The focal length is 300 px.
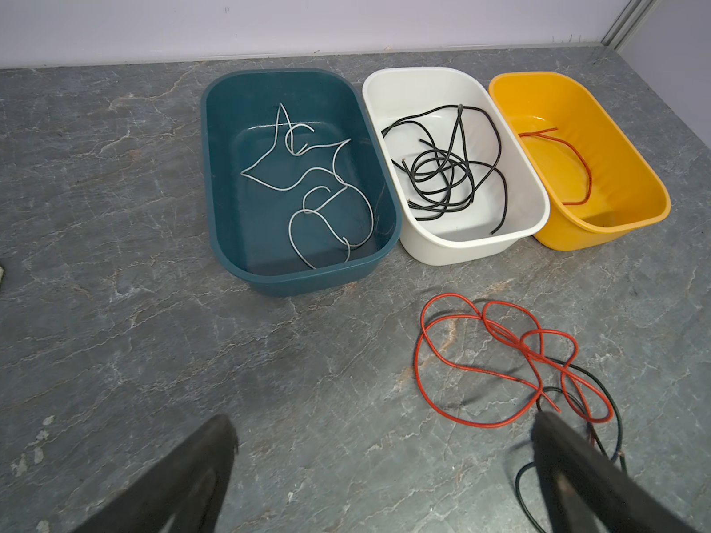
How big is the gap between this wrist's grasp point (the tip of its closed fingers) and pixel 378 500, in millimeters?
192

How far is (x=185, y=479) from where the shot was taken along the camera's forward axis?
0.076 meters

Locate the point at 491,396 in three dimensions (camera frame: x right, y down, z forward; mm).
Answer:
(131, 116, 278)

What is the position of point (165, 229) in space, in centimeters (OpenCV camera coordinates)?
(-19.3, -3.5, 32.2)

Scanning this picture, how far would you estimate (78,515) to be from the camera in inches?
8.92

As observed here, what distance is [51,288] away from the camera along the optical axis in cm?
29.0

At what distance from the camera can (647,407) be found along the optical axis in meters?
0.286

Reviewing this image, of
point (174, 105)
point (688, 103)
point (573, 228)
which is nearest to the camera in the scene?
point (573, 228)

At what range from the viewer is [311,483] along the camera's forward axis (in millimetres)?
242

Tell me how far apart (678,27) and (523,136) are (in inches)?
17.65

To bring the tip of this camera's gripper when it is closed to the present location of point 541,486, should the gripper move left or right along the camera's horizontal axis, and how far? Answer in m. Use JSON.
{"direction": "right", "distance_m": 0.049}

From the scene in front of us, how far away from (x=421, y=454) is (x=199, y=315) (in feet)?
0.756

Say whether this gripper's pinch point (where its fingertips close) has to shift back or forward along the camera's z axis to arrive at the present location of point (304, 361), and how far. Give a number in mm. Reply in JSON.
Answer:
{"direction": "forward", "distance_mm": 185}

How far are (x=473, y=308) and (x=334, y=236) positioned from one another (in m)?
0.166

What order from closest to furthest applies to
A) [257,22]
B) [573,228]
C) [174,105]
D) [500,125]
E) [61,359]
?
[61,359]
[573,228]
[500,125]
[174,105]
[257,22]

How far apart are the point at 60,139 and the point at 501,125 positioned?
505mm

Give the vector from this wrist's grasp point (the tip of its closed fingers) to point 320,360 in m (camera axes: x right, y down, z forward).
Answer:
(-0.037, 0.031, 0.186)

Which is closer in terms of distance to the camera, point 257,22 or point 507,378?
point 507,378

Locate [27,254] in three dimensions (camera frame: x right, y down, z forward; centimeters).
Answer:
(-30.0, -1.1, 30.1)

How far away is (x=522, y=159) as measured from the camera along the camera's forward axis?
1.067ft

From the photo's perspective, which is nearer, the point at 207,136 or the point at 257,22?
the point at 207,136

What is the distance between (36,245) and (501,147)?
492 millimetres

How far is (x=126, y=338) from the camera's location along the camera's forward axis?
0.908 ft

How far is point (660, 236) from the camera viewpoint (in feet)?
1.256

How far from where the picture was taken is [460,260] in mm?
315

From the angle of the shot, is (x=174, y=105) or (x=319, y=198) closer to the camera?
(x=319, y=198)

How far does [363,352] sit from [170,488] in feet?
0.731
